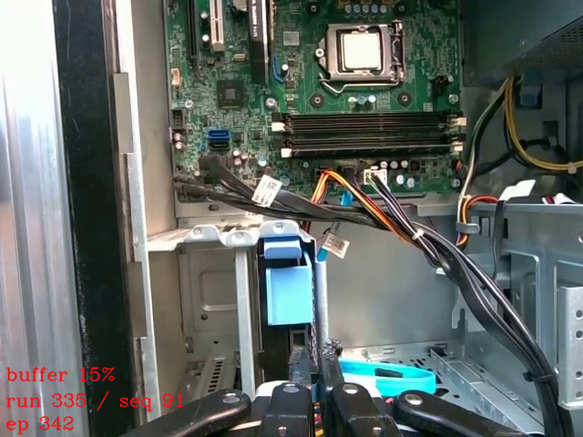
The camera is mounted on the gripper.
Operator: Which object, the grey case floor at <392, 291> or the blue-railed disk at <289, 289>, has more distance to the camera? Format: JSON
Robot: {"estimate": "grey case floor"}
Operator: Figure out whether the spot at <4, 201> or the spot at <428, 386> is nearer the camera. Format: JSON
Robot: {"estimate": "spot at <428, 386>"}
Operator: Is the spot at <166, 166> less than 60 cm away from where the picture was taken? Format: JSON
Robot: {"estimate": true}
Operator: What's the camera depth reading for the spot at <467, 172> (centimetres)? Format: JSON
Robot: {"estimate_cm": 30.8}
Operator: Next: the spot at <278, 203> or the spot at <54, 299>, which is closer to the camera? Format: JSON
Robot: {"estimate": "spot at <278, 203>"}
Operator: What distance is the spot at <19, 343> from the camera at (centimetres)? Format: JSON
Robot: {"estimate_cm": 30.9}
